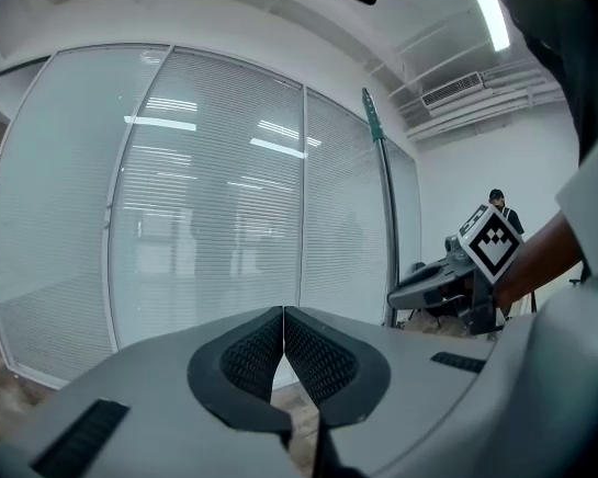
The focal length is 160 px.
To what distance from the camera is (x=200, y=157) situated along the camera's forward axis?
2.376ft

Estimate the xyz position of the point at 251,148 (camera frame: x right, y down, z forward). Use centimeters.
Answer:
(-27.6, -54.4, 88.1)

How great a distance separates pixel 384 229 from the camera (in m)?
1.62

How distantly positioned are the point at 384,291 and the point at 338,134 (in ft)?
5.26

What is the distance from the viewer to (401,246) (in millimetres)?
1837

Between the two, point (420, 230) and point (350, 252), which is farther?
point (420, 230)

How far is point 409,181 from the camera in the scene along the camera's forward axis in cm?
207.7

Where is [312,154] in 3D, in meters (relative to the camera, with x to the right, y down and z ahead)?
(0.104, -0.618, 1.118)

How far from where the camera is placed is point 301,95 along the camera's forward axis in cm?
108.3

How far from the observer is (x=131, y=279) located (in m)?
0.55

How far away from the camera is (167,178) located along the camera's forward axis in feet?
2.09

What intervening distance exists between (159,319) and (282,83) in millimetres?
1782

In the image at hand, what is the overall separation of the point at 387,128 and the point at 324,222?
180.2 centimetres

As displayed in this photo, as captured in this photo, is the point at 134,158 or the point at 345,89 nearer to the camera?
the point at 134,158

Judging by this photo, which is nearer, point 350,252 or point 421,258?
point 350,252

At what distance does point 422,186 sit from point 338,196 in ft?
6.71

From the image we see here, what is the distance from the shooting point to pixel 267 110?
3.048 feet

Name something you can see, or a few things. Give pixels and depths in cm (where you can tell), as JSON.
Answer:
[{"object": "broom", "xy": [390, 202], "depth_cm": 22.6}, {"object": "person", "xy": [498, 205]}]
